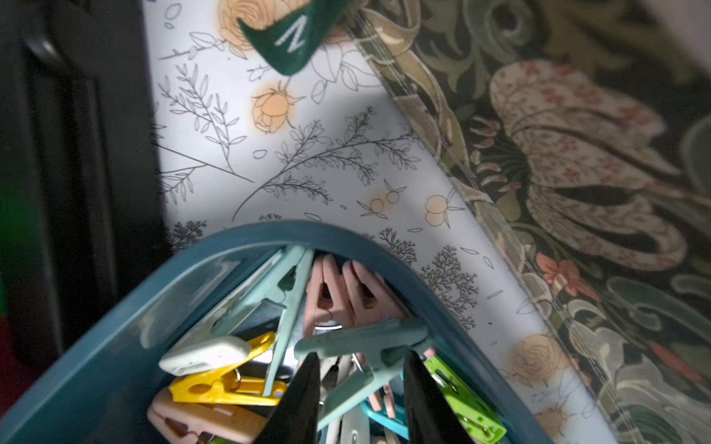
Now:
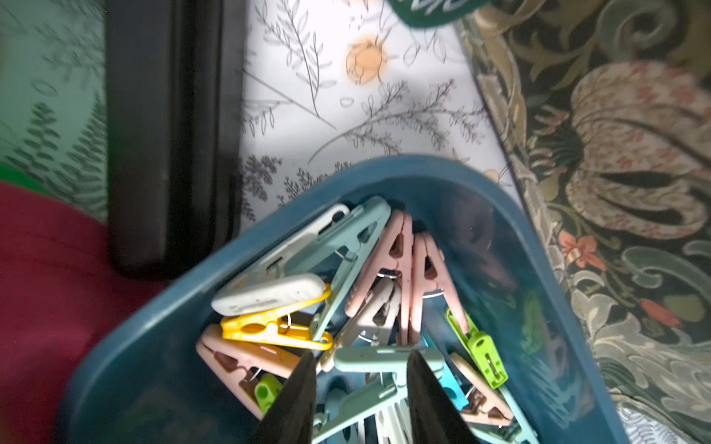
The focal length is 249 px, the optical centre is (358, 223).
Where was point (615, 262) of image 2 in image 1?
[604, 293]
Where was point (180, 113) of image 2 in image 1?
[64, 210]
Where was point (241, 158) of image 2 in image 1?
[168, 227]
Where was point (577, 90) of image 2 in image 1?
[494, 97]
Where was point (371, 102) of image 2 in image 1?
[285, 149]
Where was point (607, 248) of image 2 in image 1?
[590, 276]
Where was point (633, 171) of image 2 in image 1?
[584, 185]
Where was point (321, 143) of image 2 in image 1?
[241, 198]
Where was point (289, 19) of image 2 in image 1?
[191, 86]
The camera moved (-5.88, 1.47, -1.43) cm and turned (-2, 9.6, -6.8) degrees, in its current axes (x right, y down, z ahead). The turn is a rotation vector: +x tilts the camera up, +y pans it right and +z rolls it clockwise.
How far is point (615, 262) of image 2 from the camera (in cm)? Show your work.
Match in image 1: (604, 293)
Lens distortion: small
Corrected for the turn = (604, 293) rotated by (2, -9.6, 6.8) degrees = (523, 298)
Shift in x = 523 - 615 = -92 px
Pixels from centre = 523 - 358 = 165 px
Depth = (focal length × move right - pixels from centre × move ahead) / shift = (249 × (-5.88) - 165 × (-1.43)) / (-92) = (-1464.12 - (-235.95)) / (-92) = -1228.17 / (-92) = 13.3 cm
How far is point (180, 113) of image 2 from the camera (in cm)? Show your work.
Match in image 1: (64, 210)
Lens distortion: small
Corrected for the turn = (64, 210) rotated by (2, -9.6, 6.8) degrees = (-59, 149)
Shift in x = -59 - 180 = -239 px
Pixels from centre = -59 - 358 = -417 px
Depth = (focal length × move right - pixels from centre × move ahead) / shift = (249 × (-5.88) - (-417) × (-1.43)) / (-239) = (-1464.12 - 596.31) / (-239) = -2060.43 / (-239) = 8.6 cm
